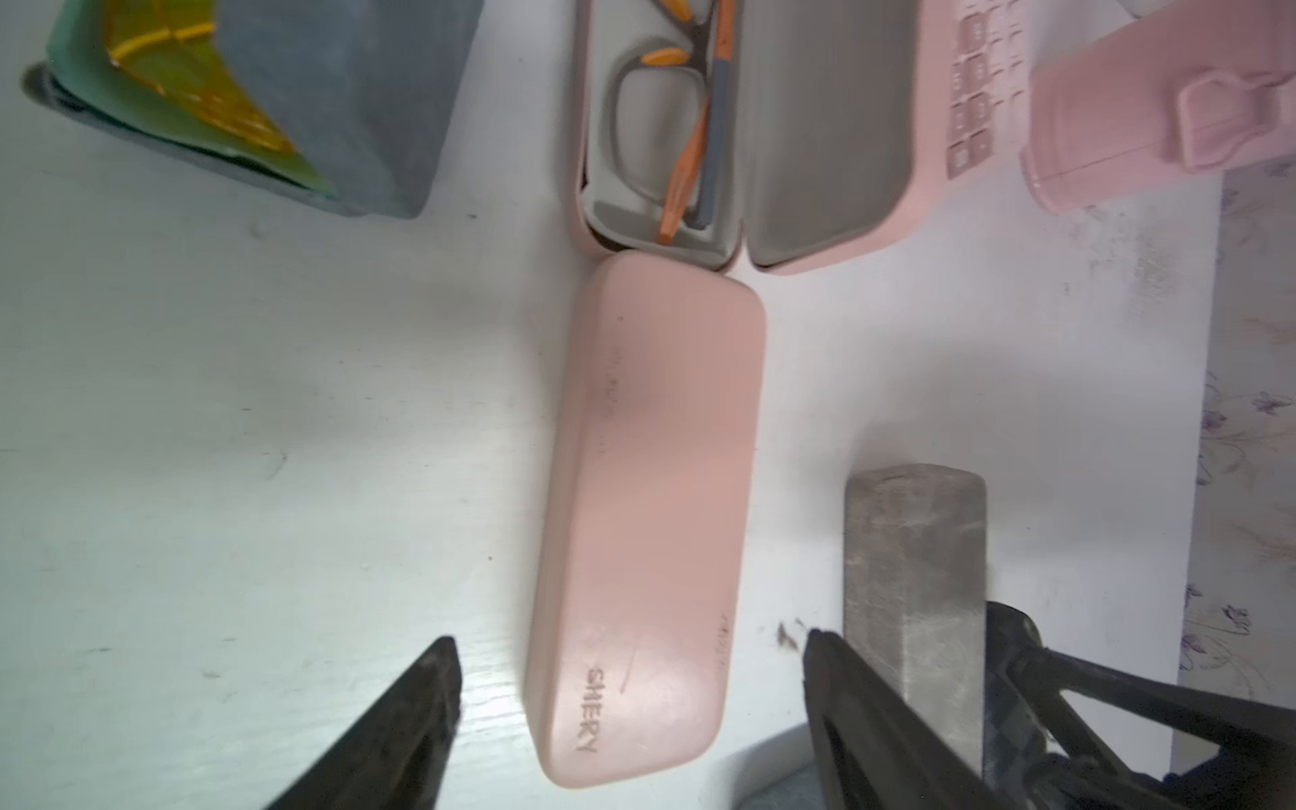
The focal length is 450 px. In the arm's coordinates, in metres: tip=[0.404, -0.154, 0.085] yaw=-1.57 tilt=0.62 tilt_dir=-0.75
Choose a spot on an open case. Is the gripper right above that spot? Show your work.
Open case: at (826, 126)
Where the gripper would land: (573, 568)
Gap right in the image ≈ 0.082 m
Gap up in the image ≈ 0.134 m
Image right, in the arm's axes = (cos(yaw), sin(yaw)) = (cos(-1.57), sin(-1.57)) = (0.001, -1.000)
Image up, in the arm's axes = (-sin(yaw), cos(yaw)) = (1.000, 0.001)
Move = gap right × image right + gap up × image up = 0.082 × (0.001, -1.000) + 0.134 × (1.000, 0.001) = (0.134, -0.082) m
Target = tip + move = (0.404, -0.154) + (0.134, -0.082) = (0.538, -0.236) m
Distance to move = √(0.134² + (-0.082)²) = 0.157 m
Lined up (within 0.02 m)? 0.157 ≥ 0.02, so no
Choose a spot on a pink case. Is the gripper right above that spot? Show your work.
Pink case: at (651, 519)
Where the gripper would land: (573, 568)
Gap right in the image ≈ 0.027 m
Gap up in the image ≈ 0.011 m
Image right, in the arm's axes = (cos(yaw), sin(yaw)) = (cos(-1.57), sin(-1.57)) = (0.001, -1.000)
Image up, in the arm's axes = (-sin(yaw), cos(yaw)) = (1.000, 0.001)
Move = gap right × image right + gap up × image up = 0.027 × (0.001, -1.000) + 0.011 × (1.000, 0.001) = (0.011, -0.027) m
Target = tip + move = (0.404, -0.154) + (0.011, -0.027) = (0.415, -0.181) m
Distance to move = √(0.011² + (-0.027)²) = 0.029 m
Lined up (within 0.02 m)? 0.029 ≥ 0.02, so no
